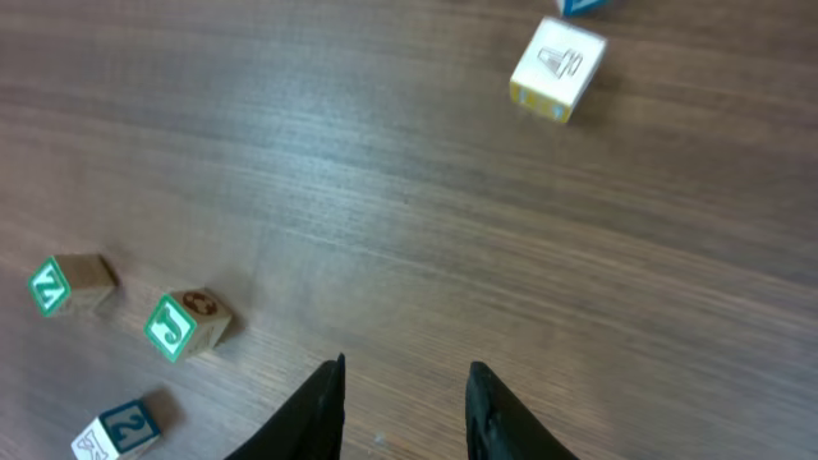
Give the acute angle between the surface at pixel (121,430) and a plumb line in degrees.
~11°.
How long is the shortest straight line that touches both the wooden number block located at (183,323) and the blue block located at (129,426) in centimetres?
~6.5 centimeters.
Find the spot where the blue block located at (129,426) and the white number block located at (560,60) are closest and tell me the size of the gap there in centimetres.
~29.8 centimeters.
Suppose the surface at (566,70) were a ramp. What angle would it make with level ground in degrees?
~4°.
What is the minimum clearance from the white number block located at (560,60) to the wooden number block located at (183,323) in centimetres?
~20.2 centimeters.
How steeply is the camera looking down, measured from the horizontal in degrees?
~74°.
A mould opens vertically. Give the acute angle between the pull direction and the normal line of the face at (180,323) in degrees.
~4°.
